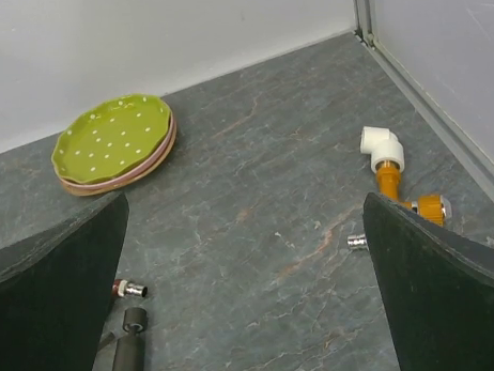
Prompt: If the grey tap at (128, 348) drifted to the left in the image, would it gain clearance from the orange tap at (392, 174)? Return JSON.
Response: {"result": "yes"}

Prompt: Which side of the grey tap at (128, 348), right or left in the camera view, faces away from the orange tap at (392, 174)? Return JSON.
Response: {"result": "left"}

